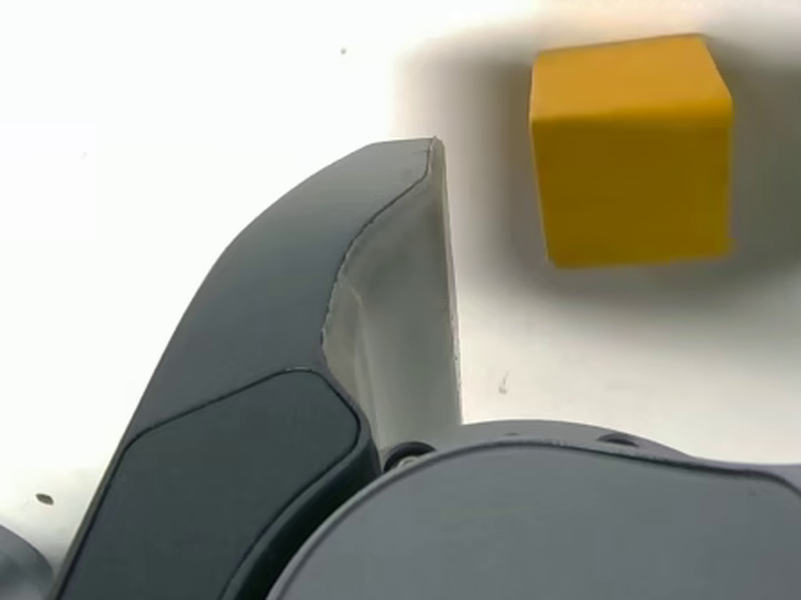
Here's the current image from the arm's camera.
Input: If a curtain were drawn across the photo starting from the right edge, would the yellow cube at <629, 119> be hidden before the centre is?
Output: yes
Input: If the picture stays fixed, which way must the frame move to put the yellow cube at <629, 119> in the centre, left or right?
Output: right
